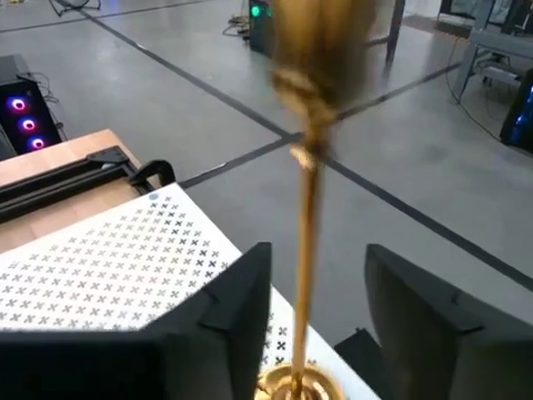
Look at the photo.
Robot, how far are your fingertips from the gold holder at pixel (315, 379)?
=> 16.0 centimetres
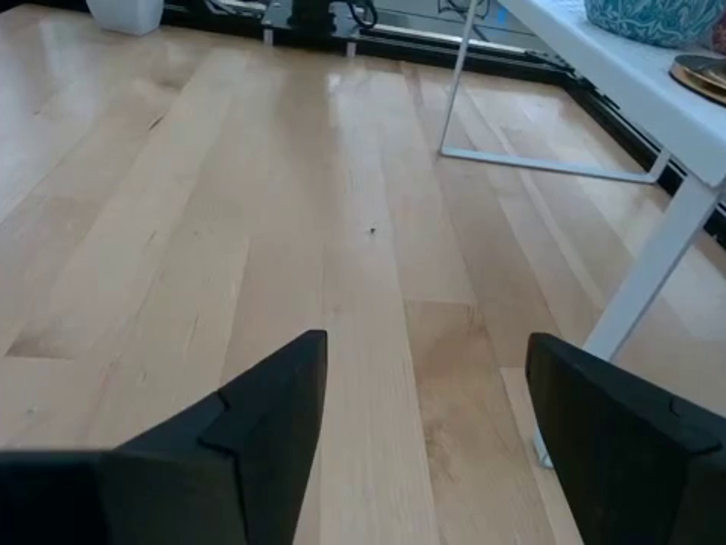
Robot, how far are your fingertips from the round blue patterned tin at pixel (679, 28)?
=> 20.0 centimetres
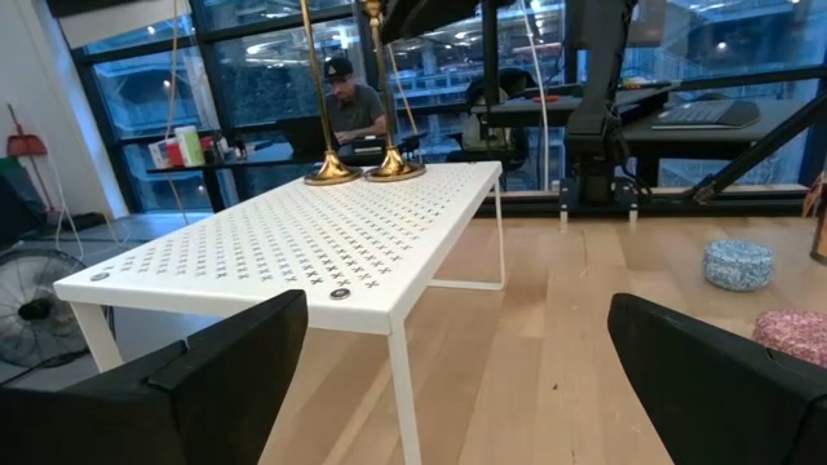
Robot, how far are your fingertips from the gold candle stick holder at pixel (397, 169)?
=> 34.2 centimetres
